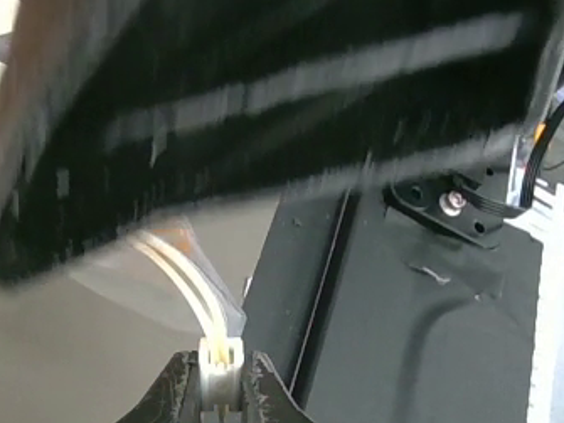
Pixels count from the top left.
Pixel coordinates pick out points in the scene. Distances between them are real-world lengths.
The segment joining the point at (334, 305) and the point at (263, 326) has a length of 3.7 centimeters.
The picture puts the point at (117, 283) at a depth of 27.1 centimeters.
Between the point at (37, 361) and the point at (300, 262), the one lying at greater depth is the point at (300, 262).
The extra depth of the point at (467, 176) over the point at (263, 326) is 6.6 centimeters.
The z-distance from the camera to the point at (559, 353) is 36.0 centimeters.
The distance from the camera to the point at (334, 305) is 31.2 centimeters.
